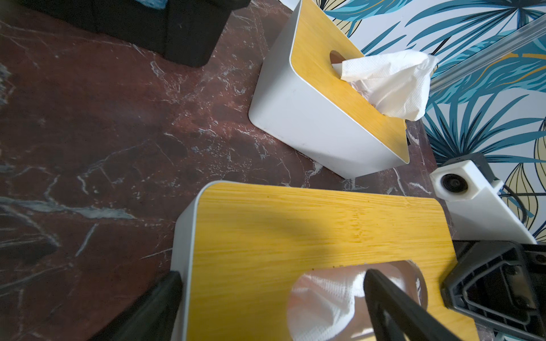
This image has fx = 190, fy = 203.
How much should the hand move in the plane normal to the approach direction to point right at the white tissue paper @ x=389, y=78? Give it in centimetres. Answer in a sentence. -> The alignment correction needed for the white tissue paper @ x=389, y=78 in the gripper's frame is 12.9 cm right and 7.7 cm up.
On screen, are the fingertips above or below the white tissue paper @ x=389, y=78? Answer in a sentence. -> In the photo, the fingertips are below the white tissue paper @ x=389, y=78.
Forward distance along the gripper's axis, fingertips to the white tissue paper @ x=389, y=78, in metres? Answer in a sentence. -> The gripper's remaining advance to be level with the white tissue paper @ x=389, y=78 is 0.167 m.
